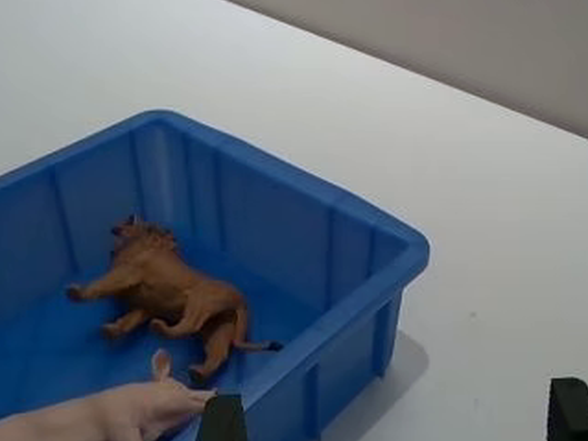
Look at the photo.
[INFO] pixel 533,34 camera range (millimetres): 523
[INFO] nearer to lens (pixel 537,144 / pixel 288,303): pixel 288,303
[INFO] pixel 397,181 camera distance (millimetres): 473
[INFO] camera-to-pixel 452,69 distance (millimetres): 586
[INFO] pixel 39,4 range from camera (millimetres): 695
